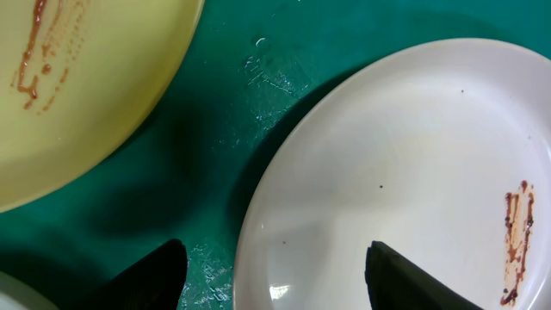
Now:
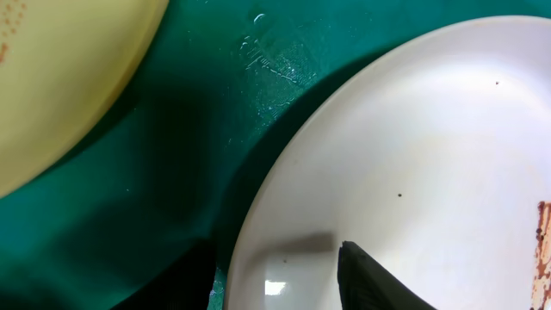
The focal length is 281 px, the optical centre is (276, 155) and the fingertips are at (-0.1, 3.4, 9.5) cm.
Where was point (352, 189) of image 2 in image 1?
[339, 181]
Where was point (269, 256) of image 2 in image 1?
[270, 239]
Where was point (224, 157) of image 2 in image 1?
[232, 155]
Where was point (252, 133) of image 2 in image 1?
[255, 135]
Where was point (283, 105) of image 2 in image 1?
[281, 112]
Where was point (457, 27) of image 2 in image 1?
[421, 48]
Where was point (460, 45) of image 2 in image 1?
[424, 62]
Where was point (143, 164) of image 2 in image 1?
[167, 161]
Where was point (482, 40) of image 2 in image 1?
[442, 57]
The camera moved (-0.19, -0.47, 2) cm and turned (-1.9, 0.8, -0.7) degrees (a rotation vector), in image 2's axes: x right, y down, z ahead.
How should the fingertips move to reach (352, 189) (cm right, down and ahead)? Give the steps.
In image 1: (339, 181)
Lens distortion: small
Corrected for the turn = (339, 181) rotated by (1.9, -0.8, 0.7) degrees = (334, 172)
Disparity in x = 334 - 352 = -18 px
Pixels from centre = 334 - 276 = 58 px
Depth = (focal length * move right - pixels from centre * move ahead) / disparity = (281 * (-0.19) - 58 * 2) / (-18) = (-53.39 - 116) / (-18) = -169.39 / (-18) = 9.4 cm
Right of the camera = (x - centre x) * depth / focal length = (352 - 276) * 9.4 / 281 = 2.5 cm
Down from the camera = (y - centre y) * depth / focal length = (189 - 155) * 9.4 / 281 = 1.1 cm
From the fingertips = (right, down, depth) - fingertips = (2.5, 1.1, 9.4) - (-0.1, 3.4, 9.5) = (2.6, -2.3, -0.1) cm
Would the fingertips close on that exact spot? no
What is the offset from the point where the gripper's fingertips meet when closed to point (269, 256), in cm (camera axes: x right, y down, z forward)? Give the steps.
In image 1: (270, 239)
Lens distortion: small
Corrected for the turn = (270, 239) rotated by (1.9, -0.8, 0.7) degrees = (265, 229)
Disparity in y = 229 - 256 = -27 px
Pixels from centre = 229 - 155 = 74 px
Depth = (focal length * move down - pixels from centre * move ahead) / disparity = (281 * (-0.47) - 74 * 2) / (-27) = (-132.07 - 148) / (-27) = -280.07 / (-27) = 10.4 cm
Right of the camera = (x - centre x) * depth / focal length = (269 - 276) * 10.4 / 281 = -0.3 cm
Down from the camera = (y - centre y) * depth / focal length = (256 - 155) * 10.4 / 281 = 3.7 cm
From the fingertips = (right, down, depth) - fingertips = (-0.3, 3.7, 10.4) - (-0.1, 3.4, 9.5) = (-0.2, 0.3, 0.9) cm
Would the fingertips close on that exact spot? maybe
